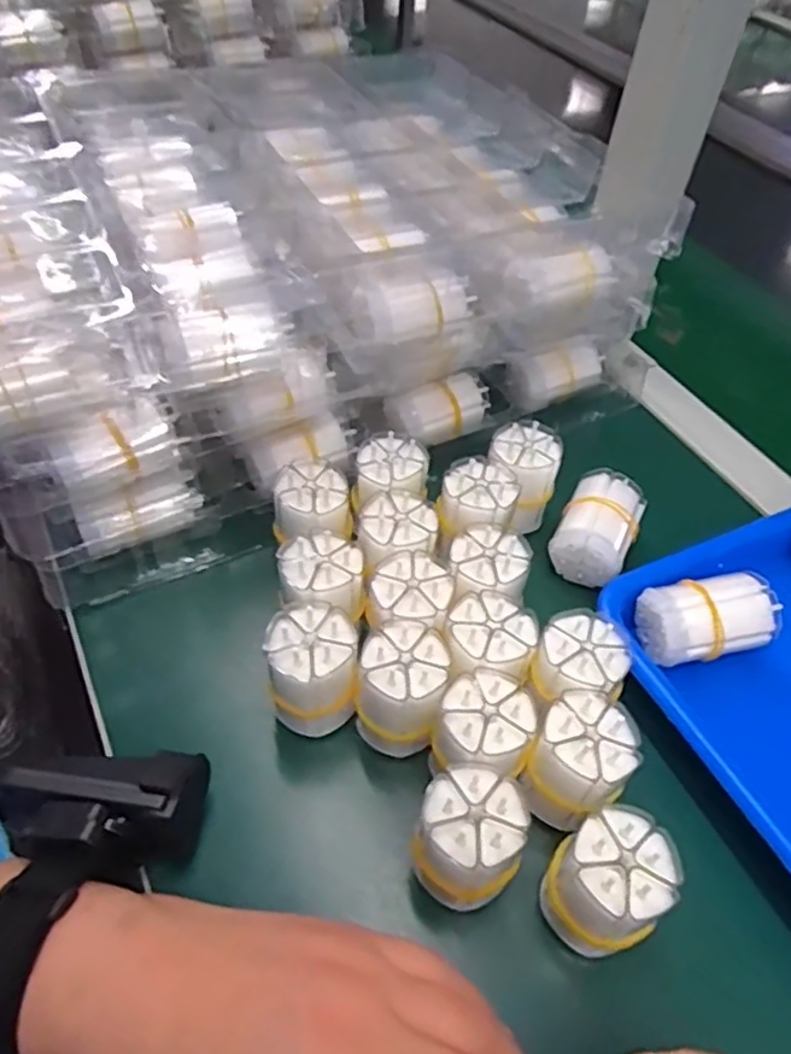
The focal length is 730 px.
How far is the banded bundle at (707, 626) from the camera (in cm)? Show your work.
Edges: (635, 631), (782, 607)
Physical size ≈ 7.5 cm
Size in the image = √((782 - 635)² + (631 - 607)²) = 149 px
Distance from the camera = focal length × physical size / size in the image = 730 × 7.5 / 149 = 36.7 cm
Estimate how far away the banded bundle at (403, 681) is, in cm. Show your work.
Edges: (403, 621), (403, 758)
Physical size ≈ 6.2 cm
Size in the image = 758 - 621 = 137 px
Distance from the camera = focal length × physical size / size in the image = 730 × 6.2 / 137 = 33.0 cm
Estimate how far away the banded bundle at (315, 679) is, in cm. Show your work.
Edges: (310, 604), (310, 738)
Physical size ≈ 6.1 cm
Size in the image = 738 - 604 = 134 px
Distance from the camera = focal length × physical size / size in the image = 730 × 6.1 / 134 = 33.2 cm
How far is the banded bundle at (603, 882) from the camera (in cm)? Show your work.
Edges: (556, 937), (664, 829)
Physical size ≈ 5.8 cm
Size in the image = √((664 - 556)² + (937 - 829)²) = 153 px
Distance from the camera = focal length × physical size / size in the image = 730 × 5.8 / 153 = 27.7 cm
